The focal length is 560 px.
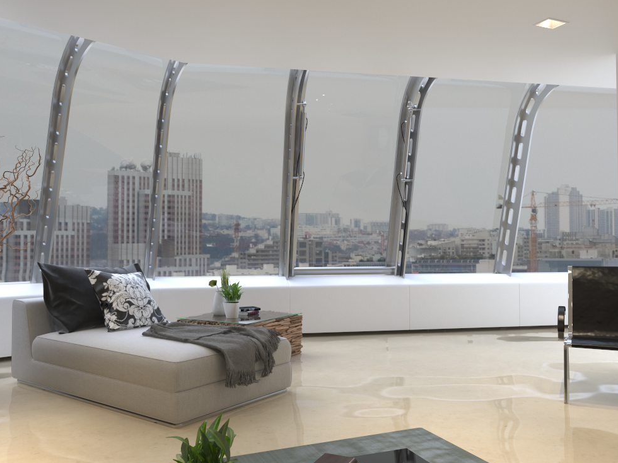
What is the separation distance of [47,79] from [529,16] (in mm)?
4526

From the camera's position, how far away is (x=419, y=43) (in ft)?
16.0

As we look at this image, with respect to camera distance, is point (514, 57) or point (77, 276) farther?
point (514, 57)

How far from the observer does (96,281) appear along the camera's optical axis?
15.1 ft

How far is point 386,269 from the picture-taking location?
24.3 ft

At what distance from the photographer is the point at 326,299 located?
6.92m

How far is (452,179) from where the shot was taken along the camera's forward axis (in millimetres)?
7430

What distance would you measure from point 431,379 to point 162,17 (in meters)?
3.65

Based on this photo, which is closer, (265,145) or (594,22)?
(594,22)

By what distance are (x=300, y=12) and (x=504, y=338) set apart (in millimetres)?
4595

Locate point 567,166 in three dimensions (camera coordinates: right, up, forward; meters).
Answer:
(3.57, 0.90, 7.70)

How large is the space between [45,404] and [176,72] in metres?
3.63

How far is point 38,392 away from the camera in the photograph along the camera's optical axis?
4.34m

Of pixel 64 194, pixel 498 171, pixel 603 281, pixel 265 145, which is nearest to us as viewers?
pixel 603 281

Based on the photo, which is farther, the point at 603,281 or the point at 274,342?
the point at 603,281

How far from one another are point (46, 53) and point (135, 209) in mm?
1976

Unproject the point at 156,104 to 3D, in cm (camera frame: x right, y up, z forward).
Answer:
(-176, 146, 646)

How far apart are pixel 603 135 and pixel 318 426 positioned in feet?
20.7

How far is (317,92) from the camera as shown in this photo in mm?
6725

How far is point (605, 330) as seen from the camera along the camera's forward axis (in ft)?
14.6

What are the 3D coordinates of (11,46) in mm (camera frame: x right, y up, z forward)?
(-2796, 1734, 5249)

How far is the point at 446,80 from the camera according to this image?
6.81 m

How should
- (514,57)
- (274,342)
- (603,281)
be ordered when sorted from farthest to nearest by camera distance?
(514,57) → (603,281) → (274,342)
